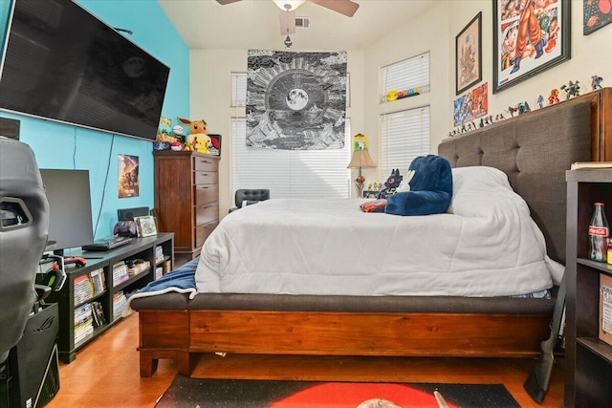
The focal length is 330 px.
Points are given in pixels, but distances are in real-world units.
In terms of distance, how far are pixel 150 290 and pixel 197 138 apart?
2967mm

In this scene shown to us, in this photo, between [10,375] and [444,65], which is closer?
[10,375]

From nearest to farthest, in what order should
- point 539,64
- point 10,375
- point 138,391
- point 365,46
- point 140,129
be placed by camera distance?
1. point 10,375
2. point 138,391
3. point 539,64
4. point 140,129
5. point 365,46

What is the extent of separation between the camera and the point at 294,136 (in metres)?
4.78

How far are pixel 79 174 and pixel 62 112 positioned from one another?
0.42 meters

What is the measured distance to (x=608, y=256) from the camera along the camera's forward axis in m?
1.22

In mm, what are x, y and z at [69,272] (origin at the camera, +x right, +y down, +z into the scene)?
(-1286, 374, 1783)

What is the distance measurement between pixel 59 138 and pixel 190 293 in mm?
1585

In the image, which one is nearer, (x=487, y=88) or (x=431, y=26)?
(x=487, y=88)

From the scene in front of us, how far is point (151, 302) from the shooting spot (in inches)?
61.4

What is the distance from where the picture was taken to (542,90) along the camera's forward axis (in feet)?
6.61

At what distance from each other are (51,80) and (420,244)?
239 centimetres

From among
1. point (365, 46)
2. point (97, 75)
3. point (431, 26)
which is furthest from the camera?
point (365, 46)

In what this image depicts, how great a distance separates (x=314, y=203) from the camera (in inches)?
107

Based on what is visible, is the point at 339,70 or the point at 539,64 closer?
the point at 539,64

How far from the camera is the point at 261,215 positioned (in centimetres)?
176

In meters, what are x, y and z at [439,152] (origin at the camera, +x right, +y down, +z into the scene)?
(1.30, -0.50, 3.20)

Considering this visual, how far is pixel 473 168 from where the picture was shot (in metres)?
2.08

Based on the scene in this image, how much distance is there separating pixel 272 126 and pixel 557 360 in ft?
13.3

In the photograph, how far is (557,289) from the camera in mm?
1605

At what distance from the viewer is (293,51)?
15.4 ft

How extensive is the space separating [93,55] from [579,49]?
3023mm

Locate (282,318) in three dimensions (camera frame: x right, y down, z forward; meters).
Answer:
(-0.11, 0.55, 1.58)
